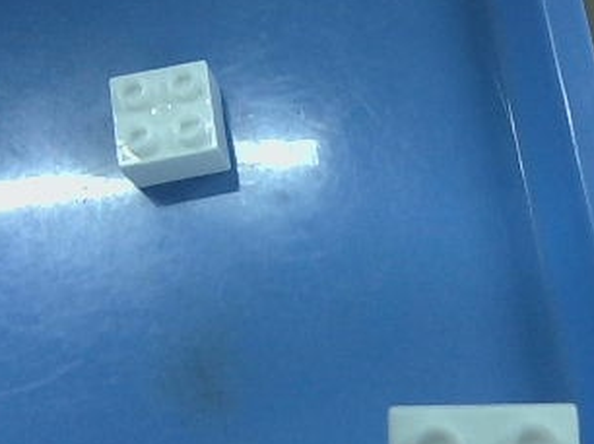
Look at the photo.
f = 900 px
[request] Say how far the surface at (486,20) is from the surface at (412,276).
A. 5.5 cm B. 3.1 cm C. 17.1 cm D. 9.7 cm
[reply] D. 9.7 cm
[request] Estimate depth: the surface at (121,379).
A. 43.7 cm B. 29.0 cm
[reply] B. 29.0 cm
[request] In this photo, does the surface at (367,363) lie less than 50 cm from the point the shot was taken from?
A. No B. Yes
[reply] B. Yes
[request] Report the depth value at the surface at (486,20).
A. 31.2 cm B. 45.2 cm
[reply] A. 31.2 cm
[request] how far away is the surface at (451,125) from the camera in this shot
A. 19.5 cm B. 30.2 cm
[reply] B. 30.2 cm
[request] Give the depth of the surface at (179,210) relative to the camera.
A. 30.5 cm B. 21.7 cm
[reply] A. 30.5 cm
